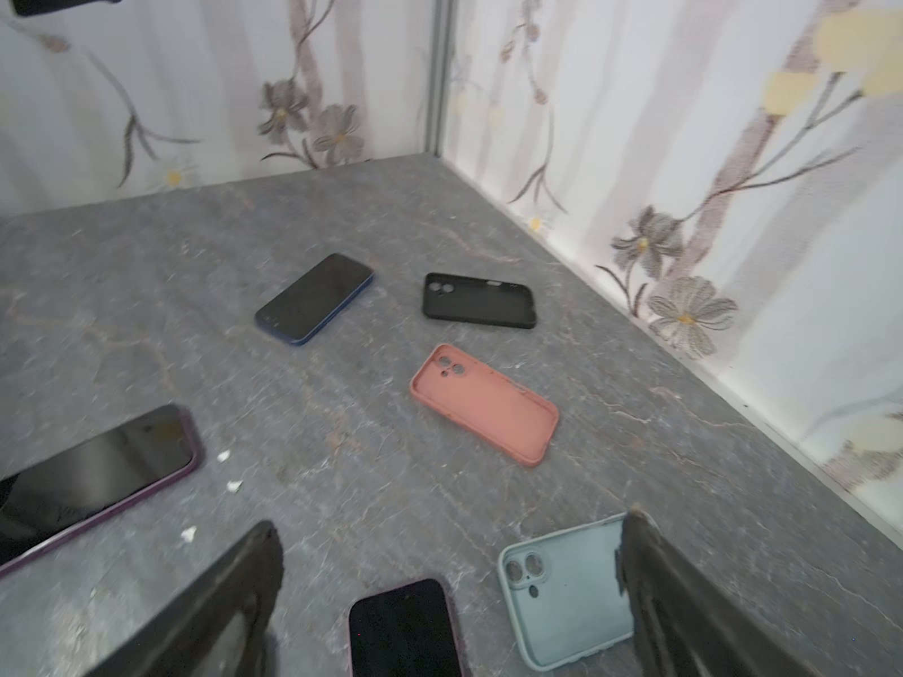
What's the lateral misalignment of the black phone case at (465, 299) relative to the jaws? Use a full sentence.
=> The lateral shift required before the jaws line up with the black phone case at (465, 299) is 0.030 m to the right.
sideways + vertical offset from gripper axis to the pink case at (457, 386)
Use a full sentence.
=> To center the pink case at (457, 386) on the tool axis, the gripper moves 0.016 m to the right and 0.155 m down.
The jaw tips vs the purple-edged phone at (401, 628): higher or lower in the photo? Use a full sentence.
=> In the photo, the jaw tips appear higher than the purple-edged phone at (401, 628).
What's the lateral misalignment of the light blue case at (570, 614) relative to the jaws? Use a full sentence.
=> The lateral shift required before the jaws line up with the light blue case at (570, 614) is 0.095 m to the right.
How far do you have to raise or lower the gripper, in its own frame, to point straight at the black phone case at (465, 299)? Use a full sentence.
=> For the arm to point straight at the black phone case at (465, 299), its up/down shift in the tool frame is 0.114 m down.
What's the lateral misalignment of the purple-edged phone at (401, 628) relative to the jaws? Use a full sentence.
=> The lateral shift required before the jaws line up with the purple-edged phone at (401, 628) is 0.030 m to the left.
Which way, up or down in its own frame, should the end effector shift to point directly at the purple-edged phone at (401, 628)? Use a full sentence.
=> In gripper coordinates, the vertical direction toward the purple-edged phone at (401, 628) is down.
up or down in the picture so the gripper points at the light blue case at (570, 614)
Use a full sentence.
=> In my own camera frame, to point at the light blue case at (570, 614) I have to go down.
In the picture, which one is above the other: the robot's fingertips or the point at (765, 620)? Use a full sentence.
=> The robot's fingertips appear above the point at (765, 620) in the picture.
